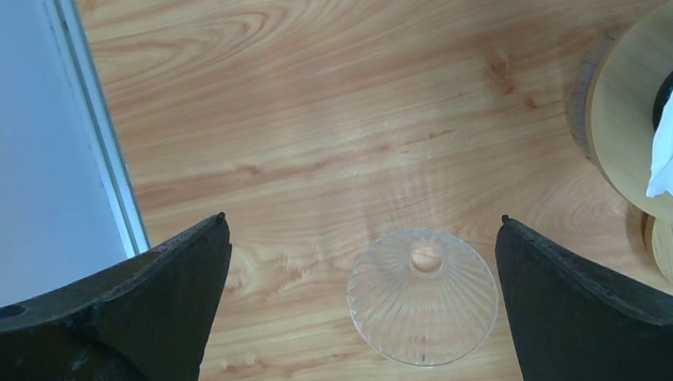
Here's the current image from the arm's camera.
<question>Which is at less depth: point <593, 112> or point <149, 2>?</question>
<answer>Point <593, 112></answer>
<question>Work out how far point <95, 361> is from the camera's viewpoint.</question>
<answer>3.1 in</answer>
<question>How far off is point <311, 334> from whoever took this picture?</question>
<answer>16.0 in</answer>
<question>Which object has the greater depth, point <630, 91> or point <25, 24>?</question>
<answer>Point <25, 24></answer>
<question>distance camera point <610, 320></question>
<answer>3.1 in</answer>
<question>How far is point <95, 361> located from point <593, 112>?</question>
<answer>9.3 in</answer>
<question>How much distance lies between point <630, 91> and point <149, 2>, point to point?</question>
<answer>14.0 in</answer>
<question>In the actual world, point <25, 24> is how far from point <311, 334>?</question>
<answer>14.8 in</answer>
